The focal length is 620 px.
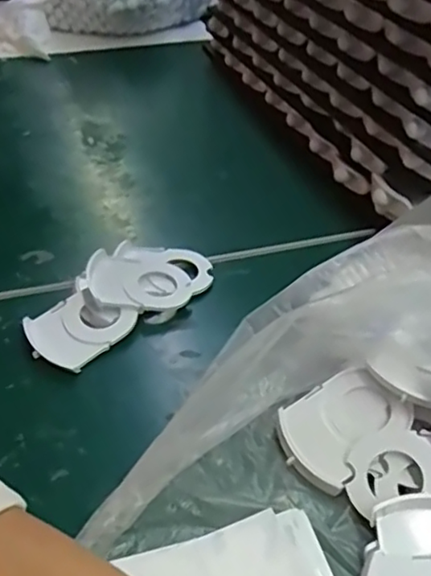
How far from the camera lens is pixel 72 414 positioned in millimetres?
391

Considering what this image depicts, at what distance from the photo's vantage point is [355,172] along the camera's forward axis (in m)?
0.60

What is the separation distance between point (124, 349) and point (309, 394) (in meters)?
0.14

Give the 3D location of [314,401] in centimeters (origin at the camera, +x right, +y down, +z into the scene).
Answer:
(6.0, 7.0, 38.6)

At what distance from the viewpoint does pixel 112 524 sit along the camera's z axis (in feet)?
1.07

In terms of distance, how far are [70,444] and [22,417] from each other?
40mm

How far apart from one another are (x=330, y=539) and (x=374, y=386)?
9.7 cm

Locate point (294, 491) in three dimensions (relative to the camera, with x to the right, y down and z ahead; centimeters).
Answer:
(4.5, 11.7, 36.0)

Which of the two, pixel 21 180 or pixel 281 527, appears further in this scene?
pixel 21 180

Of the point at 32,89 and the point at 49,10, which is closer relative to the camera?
the point at 32,89

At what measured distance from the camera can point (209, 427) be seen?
0.36m

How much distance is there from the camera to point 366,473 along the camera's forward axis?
355 millimetres

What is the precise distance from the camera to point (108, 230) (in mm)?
539

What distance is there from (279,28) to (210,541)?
1.822 ft

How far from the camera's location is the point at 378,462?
0.36m

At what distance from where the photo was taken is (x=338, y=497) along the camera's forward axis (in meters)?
0.36

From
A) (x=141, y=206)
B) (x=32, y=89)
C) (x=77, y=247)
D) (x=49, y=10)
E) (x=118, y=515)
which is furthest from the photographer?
(x=49, y=10)

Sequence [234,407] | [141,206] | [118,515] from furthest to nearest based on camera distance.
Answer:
[141,206] > [234,407] > [118,515]

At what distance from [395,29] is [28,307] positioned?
1.222 ft

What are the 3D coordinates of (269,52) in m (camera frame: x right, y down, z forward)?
(0.061, -0.267, 0.719)

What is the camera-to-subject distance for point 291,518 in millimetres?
338

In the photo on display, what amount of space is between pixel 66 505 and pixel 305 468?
0.14m

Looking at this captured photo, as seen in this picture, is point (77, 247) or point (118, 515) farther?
point (77, 247)
